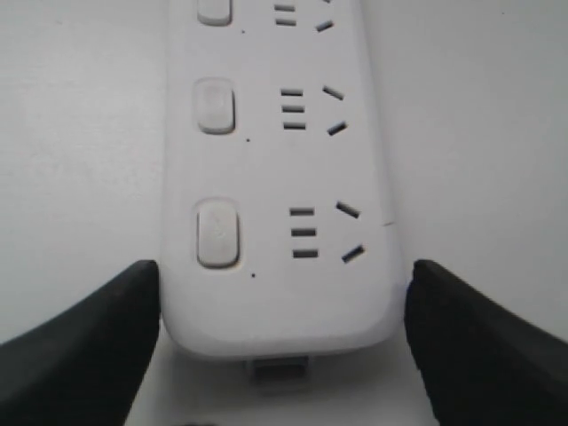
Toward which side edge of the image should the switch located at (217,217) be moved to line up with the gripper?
right
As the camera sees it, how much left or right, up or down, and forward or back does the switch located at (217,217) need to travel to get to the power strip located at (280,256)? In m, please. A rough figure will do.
right by 0.02 meters, down by 0.01 meters, back by 0.00 meters
